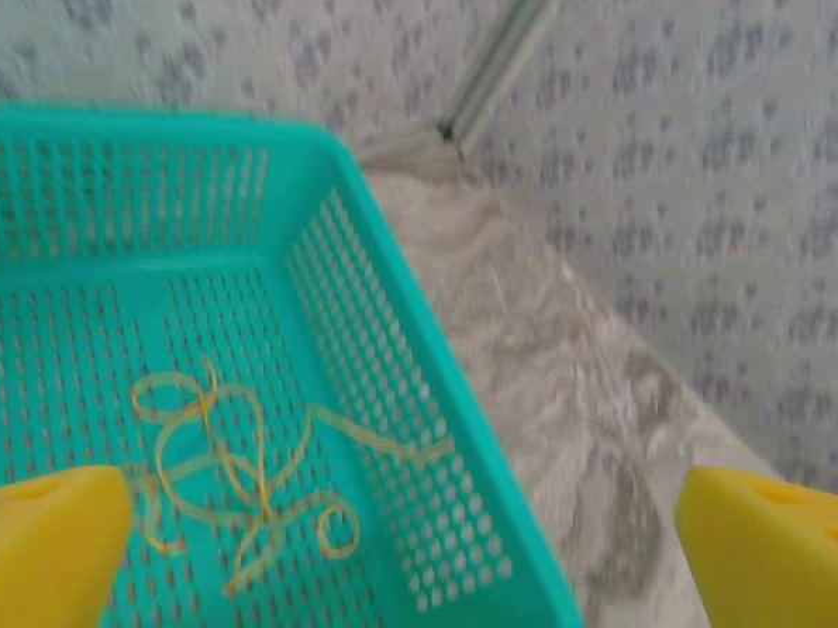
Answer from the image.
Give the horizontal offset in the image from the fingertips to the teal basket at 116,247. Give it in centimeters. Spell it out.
nineteen centimetres to the left
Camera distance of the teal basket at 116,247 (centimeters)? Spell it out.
thirty-six centimetres
